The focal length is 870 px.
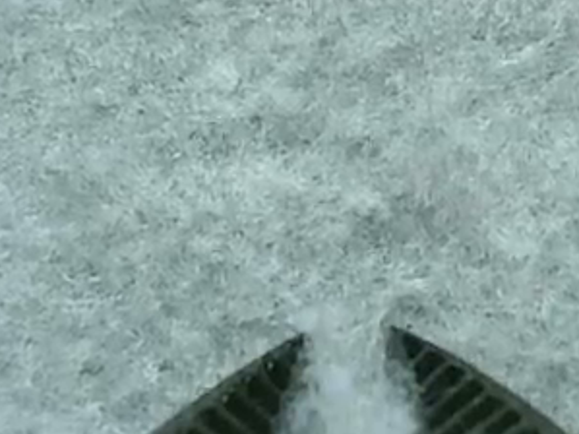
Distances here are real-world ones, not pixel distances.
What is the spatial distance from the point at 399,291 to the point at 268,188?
3.2 cm

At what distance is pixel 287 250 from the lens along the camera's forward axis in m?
0.163

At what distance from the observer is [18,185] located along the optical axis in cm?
17.3

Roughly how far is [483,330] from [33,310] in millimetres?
82

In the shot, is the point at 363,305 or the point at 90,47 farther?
the point at 90,47

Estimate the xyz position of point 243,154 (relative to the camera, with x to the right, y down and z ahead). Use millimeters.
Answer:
(-9, -12, 169)

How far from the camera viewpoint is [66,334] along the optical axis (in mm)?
164

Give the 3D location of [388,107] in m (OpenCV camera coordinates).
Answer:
(0.019, -0.021, 0.168)

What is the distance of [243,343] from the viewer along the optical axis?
0.159 meters

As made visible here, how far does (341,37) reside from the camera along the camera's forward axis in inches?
6.80

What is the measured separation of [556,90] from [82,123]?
92 mm

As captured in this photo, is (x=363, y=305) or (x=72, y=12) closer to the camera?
(x=363, y=305)

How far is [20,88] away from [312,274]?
69 millimetres

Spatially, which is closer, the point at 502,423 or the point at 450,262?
the point at 502,423

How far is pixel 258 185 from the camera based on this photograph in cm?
16.7

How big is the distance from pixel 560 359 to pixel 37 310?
0.313 ft

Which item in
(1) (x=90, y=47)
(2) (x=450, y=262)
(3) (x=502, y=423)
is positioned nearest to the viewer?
(3) (x=502, y=423)

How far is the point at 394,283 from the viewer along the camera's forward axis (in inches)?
6.23

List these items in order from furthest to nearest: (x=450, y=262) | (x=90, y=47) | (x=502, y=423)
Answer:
(x=90, y=47)
(x=450, y=262)
(x=502, y=423)

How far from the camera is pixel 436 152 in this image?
0.538 ft

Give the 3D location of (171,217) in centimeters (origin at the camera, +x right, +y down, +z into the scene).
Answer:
(-2.2, 0.0, 16.7)

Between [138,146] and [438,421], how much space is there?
0.286ft

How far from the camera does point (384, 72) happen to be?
0.557ft
